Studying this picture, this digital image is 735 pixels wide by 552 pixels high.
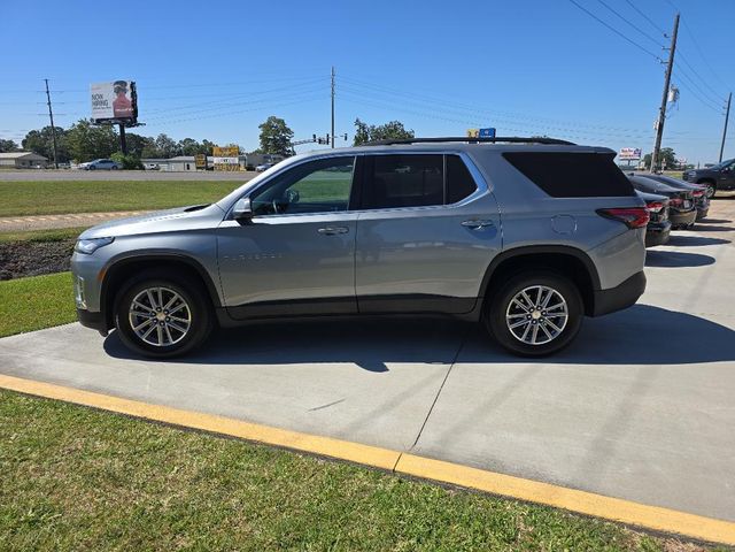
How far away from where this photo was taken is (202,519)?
263 centimetres

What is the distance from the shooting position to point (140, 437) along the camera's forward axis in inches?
134

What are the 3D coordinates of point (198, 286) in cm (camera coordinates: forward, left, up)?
(470, 144, -9)

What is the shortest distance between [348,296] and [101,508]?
248 centimetres

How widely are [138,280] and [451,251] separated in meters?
2.63

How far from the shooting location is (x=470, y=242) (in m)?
4.57

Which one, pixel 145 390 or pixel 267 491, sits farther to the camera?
pixel 145 390

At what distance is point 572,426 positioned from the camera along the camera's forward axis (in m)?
3.57

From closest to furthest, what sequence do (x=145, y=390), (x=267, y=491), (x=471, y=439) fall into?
(x=267, y=491) → (x=471, y=439) → (x=145, y=390)

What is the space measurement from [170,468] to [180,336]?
73.3 inches

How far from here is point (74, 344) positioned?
5.20m

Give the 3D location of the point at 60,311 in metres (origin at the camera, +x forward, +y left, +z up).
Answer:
(6.21, 3.46, -0.39)

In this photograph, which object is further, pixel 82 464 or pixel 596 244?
pixel 596 244

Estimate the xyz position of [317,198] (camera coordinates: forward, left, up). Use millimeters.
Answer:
(4762, 430, 668)

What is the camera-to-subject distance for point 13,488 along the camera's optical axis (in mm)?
2885

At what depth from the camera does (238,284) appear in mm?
4625

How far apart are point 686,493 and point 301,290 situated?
9.90 feet

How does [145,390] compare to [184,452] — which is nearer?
[184,452]

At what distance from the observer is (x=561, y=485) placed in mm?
2920

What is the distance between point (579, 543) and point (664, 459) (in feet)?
3.49

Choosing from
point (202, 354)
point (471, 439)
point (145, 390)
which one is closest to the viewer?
point (471, 439)

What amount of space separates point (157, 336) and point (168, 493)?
2163 millimetres

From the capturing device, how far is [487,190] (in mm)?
4648
